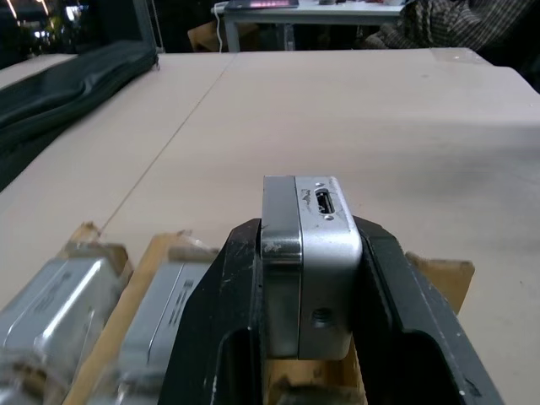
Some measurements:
If I'm looking through this camera, how far away is the surface at 56,153? Answer: 12.0 inches
I want to know how far the surface at 138,268 is from the camera. Answer: 5.4 inches
the depth at the surface at 413,42? Answer: 34.0 inches
Does the surface at 330,165 appear closer to the camera than the surface at 116,322 in this picture? Return a boolean. Answer: False
The surface at 39,362 — depth? Answer: 3.8 inches
